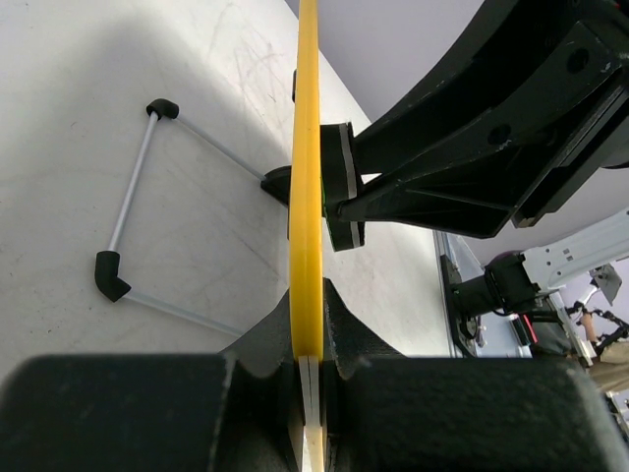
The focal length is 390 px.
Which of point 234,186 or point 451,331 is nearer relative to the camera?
point 234,186

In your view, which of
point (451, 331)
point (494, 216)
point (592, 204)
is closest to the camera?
point (494, 216)

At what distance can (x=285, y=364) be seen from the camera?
2.79 inches

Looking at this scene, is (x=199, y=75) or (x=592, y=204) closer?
(x=199, y=75)

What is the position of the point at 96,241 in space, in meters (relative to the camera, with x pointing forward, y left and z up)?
(0.207, 0.119, 0.000)

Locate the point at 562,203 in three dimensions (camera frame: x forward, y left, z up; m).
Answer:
(0.182, -0.117, 0.019)

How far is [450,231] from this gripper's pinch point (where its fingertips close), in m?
0.089

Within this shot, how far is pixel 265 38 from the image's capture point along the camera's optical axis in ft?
1.641

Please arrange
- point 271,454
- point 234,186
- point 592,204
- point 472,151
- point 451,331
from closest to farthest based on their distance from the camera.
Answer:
1. point 271,454
2. point 472,151
3. point 234,186
4. point 451,331
5. point 592,204

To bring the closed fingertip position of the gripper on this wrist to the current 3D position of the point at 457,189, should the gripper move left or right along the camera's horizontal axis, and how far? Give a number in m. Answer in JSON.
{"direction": "right", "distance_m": 0.069}

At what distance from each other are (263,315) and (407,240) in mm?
382

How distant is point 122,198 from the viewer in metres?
0.231

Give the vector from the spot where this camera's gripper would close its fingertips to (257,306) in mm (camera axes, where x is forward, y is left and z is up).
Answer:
(138, 42, -31)

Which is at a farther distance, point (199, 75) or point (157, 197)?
point (199, 75)

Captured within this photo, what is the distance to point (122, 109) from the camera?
25.8 centimetres

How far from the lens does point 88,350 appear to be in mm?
181

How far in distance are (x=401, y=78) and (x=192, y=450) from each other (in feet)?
2.604

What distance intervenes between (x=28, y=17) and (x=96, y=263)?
0.156 meters

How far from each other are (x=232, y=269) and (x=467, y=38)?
0.204 m

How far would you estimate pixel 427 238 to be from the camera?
0.718 metres

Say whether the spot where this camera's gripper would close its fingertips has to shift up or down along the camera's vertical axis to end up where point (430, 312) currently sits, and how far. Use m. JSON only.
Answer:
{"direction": "down", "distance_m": 0.086}

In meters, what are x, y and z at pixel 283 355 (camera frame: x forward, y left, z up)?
(0.078, 0.007, -0.023)

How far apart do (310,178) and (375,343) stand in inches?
1.55

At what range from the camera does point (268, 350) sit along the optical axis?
80 millimetres

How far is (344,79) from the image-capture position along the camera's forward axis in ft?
2.431

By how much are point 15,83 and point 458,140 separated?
0.229 metres

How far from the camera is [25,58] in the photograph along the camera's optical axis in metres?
0.215
